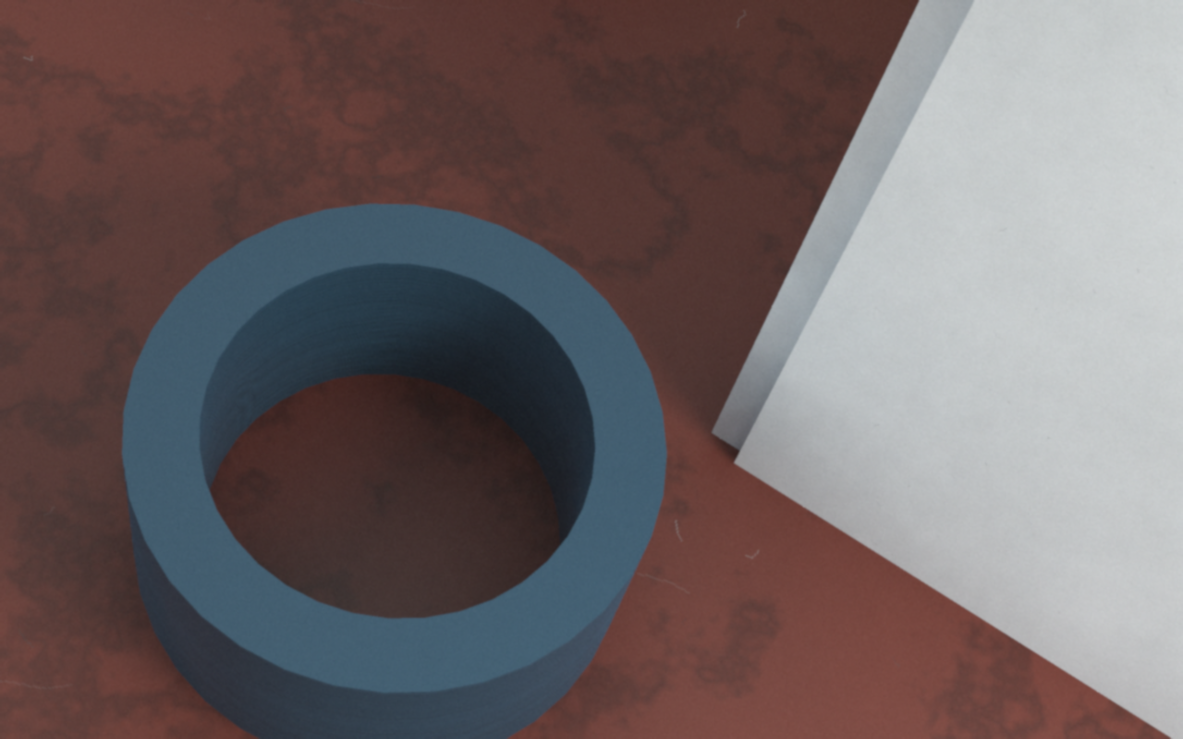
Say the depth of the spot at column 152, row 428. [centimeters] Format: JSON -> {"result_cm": 36.9}
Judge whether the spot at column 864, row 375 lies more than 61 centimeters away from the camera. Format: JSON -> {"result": false}
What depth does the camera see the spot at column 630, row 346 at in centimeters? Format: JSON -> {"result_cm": 39.4}
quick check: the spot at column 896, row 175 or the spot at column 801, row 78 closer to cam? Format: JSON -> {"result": "spot at column 896, row 175"}
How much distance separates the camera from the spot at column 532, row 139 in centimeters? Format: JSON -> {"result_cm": 47.2}
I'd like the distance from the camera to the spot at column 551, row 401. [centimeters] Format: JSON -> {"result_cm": 40.9}
